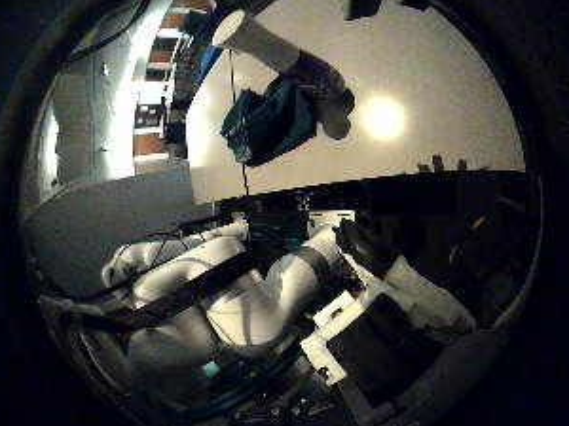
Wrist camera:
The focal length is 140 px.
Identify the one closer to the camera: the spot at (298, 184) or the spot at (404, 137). The spot at (404, 137)
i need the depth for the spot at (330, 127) 10.8 inches
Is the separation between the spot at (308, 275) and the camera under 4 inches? No
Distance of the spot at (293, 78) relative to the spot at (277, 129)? 6.0 inches
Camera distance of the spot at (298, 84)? 7.7 inches
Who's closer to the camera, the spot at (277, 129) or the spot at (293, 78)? The spot at (293, 78)
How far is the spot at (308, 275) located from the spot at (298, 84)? 13.1 inches
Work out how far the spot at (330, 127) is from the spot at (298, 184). 6.2 inches
